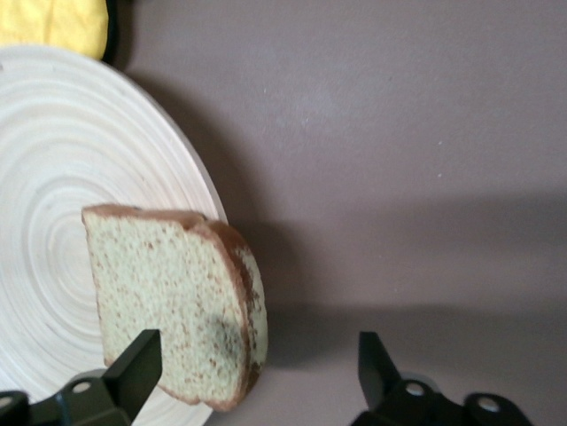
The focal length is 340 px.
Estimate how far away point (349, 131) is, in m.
0.20
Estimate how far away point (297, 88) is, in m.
0.20
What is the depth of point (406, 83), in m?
0.18
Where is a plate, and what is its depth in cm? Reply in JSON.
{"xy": [87, 139], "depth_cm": 23.2}
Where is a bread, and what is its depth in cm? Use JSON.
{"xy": [175, 272], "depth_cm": 18.7}
